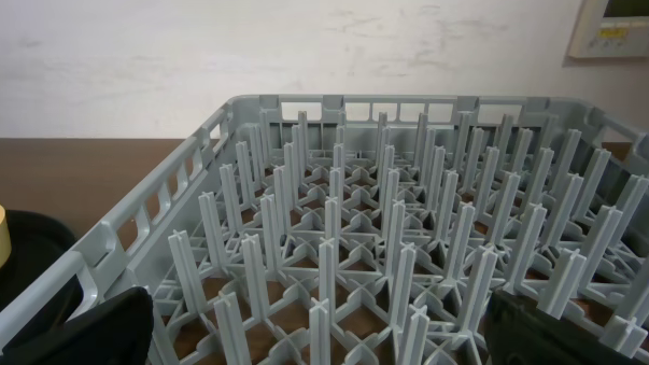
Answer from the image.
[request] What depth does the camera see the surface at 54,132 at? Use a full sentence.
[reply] The surface at 54,132 has a depth from the camera of 65.1 cm.
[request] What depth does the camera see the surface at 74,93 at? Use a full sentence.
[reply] The surface at 74,93 has a depth from the camera of 60.9 cm.
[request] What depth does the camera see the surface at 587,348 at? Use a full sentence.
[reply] The surface at 587,348 has a depth from the camera of 6.4 cm.
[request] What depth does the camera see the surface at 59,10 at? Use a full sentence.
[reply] The surface at 59,10 has a depth from the camera of 54.1 cm.
